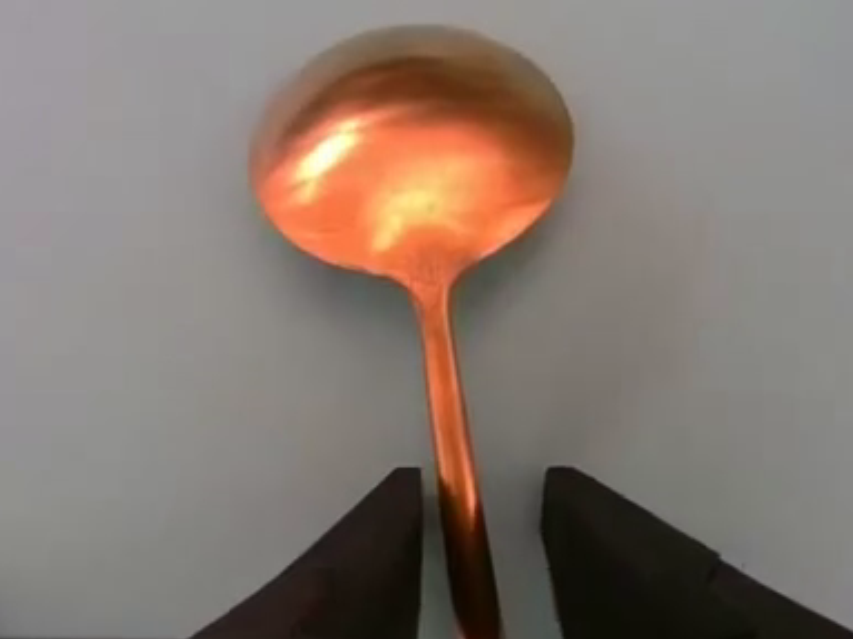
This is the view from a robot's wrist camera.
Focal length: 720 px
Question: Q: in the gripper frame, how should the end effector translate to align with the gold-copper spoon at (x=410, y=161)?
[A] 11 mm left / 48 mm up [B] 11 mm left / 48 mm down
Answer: A

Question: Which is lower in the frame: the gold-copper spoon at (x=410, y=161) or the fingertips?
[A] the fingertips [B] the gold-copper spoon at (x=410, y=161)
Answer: A

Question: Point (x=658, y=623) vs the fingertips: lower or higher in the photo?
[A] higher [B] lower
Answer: B

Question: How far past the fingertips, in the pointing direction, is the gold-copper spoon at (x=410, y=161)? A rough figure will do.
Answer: 10 mm

